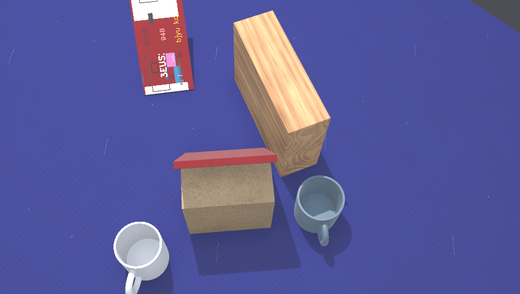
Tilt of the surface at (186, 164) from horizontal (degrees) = 27
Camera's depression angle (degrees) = 65
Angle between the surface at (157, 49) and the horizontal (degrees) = 37
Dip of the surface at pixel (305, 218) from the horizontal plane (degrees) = 90
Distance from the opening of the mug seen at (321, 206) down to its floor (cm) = 7.0
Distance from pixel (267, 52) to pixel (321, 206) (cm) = 27.6
